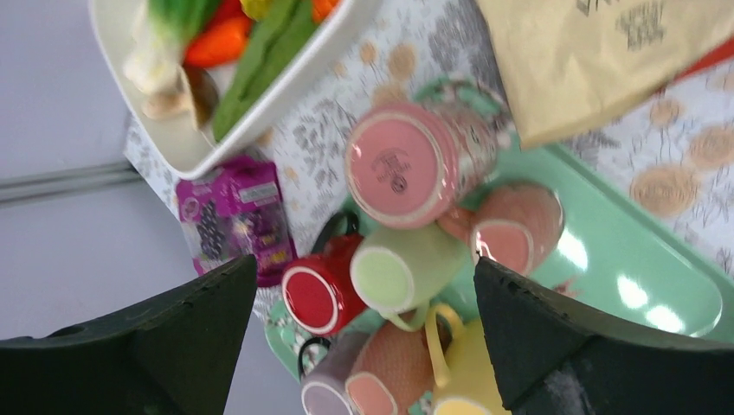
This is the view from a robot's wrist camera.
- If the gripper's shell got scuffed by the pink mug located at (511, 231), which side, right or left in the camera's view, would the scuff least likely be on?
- left
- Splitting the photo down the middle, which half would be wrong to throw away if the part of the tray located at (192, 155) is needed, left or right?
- left
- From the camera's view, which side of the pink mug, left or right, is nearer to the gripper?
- left
